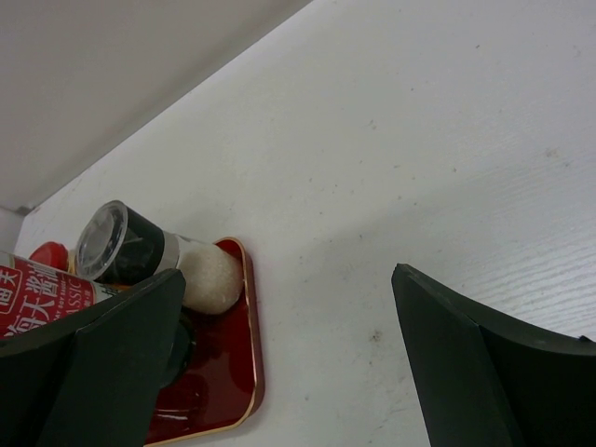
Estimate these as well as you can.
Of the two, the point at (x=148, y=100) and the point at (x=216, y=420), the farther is the point at (x=148, y=100).
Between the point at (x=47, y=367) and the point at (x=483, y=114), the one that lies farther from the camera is the point at (x=483, y=114).
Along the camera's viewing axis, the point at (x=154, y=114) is 24.0 inches out.
